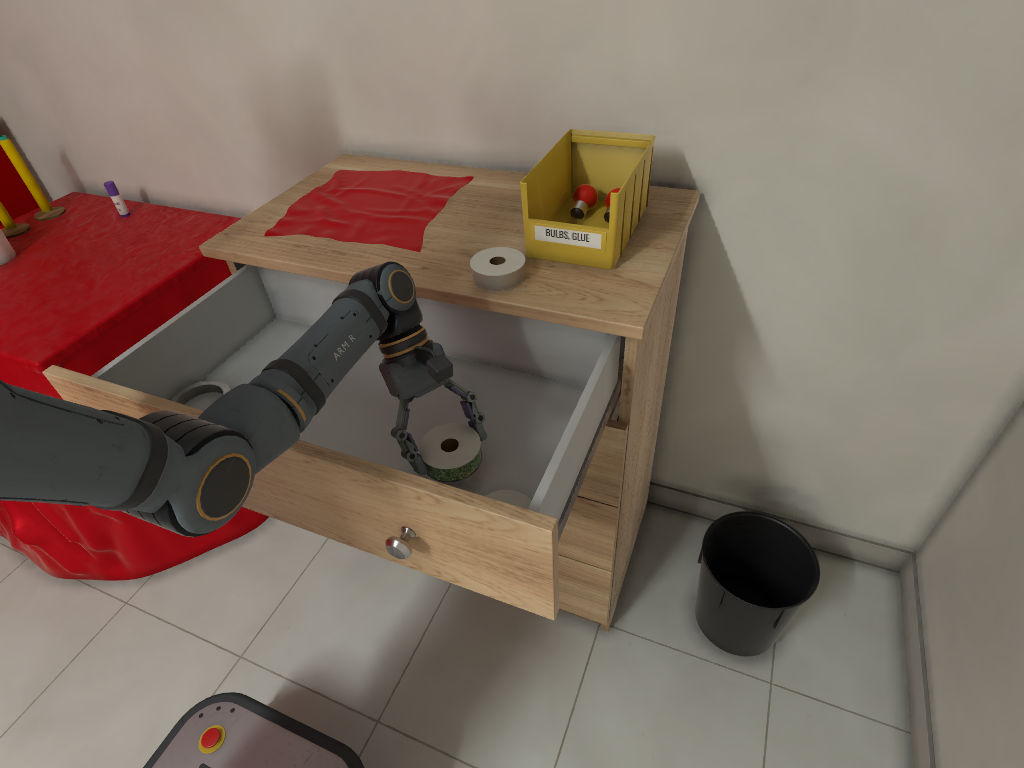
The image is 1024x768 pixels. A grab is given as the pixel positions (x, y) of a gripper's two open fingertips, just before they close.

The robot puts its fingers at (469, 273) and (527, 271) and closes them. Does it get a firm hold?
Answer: Yes

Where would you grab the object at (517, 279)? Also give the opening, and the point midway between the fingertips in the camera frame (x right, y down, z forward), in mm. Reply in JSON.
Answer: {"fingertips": [[469, 276], [527, 271]], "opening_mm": 90, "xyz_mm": [-21, -169, 901]}

